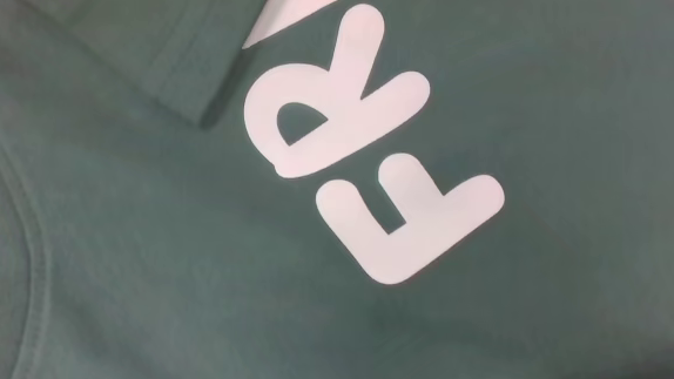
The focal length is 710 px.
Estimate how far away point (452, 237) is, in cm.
20.8
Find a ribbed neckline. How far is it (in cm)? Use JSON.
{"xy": [5, 284], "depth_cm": 20.1}
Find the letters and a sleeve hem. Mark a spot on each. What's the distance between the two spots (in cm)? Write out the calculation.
Letters: at (406, 188), depth ≈ 20.9 cm
Sleeve hem: at (204, 44), depth ≈ 20.7 cm
Gap across the image ≈ 7.2 cm
Depth gap = 20.9 − 20.7 = 0.2 cm
Straight-line distance = √(gap across the image² + depth gap²) = √(7.2² + 0.2²) = 7.2 cm
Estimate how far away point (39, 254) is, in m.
0.202
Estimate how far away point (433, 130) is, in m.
0.210
